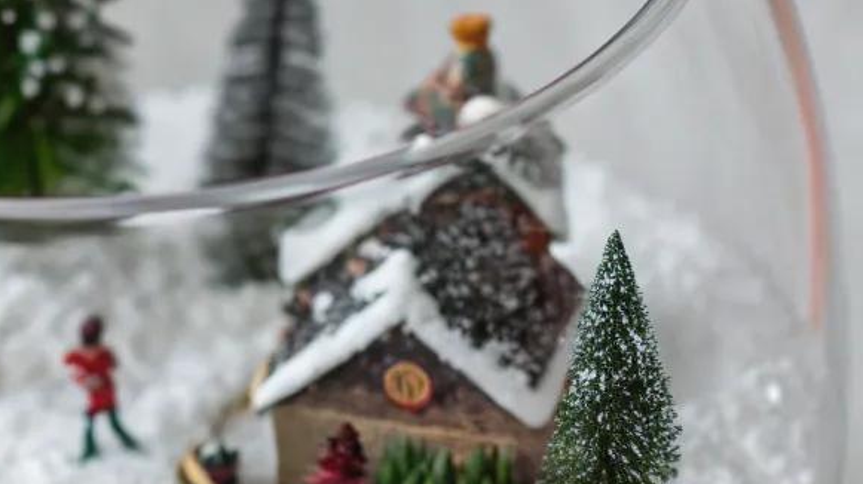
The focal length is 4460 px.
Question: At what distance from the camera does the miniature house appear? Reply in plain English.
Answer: About 617 millimeters.

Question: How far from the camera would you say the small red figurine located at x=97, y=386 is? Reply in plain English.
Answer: I'd estimate 648 millimeters.

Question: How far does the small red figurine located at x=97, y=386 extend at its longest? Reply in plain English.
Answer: Approximately 20 millimeters.

